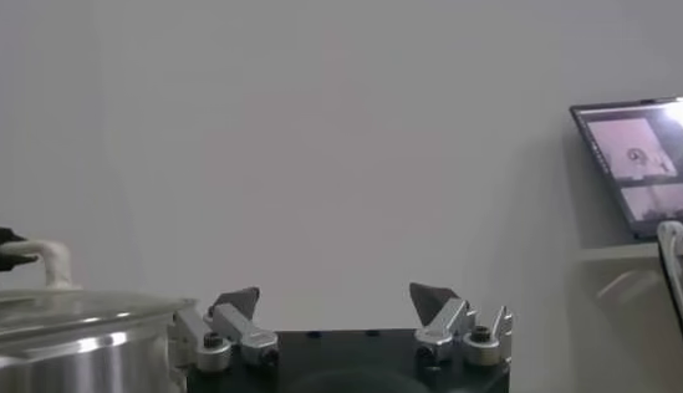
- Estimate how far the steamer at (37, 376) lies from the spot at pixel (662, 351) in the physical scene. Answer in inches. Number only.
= 31.1
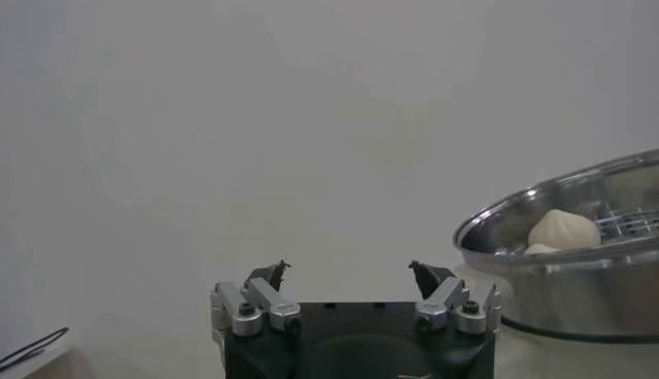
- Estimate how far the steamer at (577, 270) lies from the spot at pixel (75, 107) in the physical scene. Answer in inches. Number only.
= 29.8
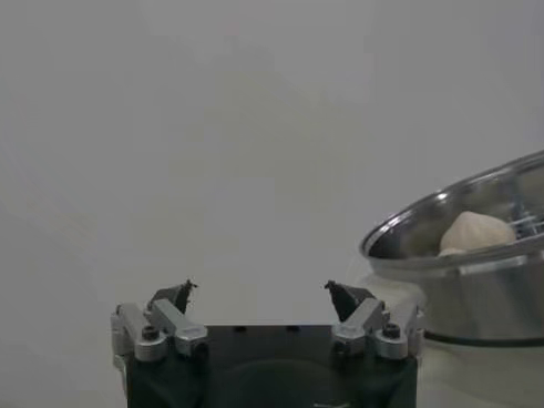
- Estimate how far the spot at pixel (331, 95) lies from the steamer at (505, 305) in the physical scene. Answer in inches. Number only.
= 17.4
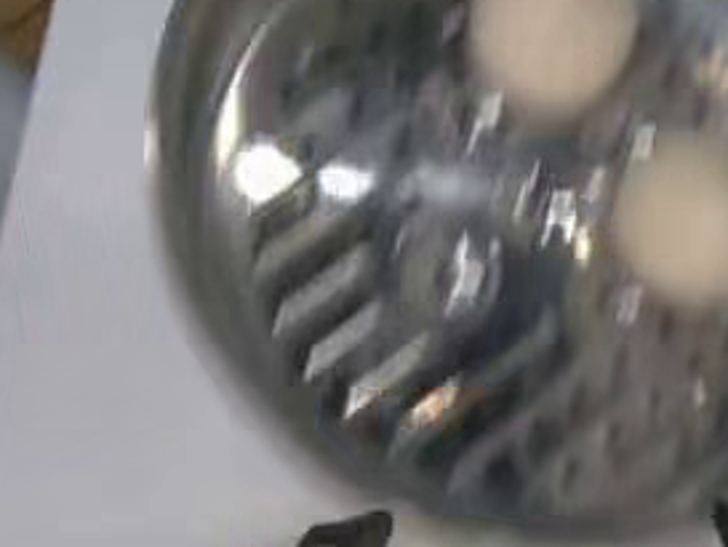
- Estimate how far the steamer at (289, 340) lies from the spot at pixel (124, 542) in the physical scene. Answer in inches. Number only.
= 7.9
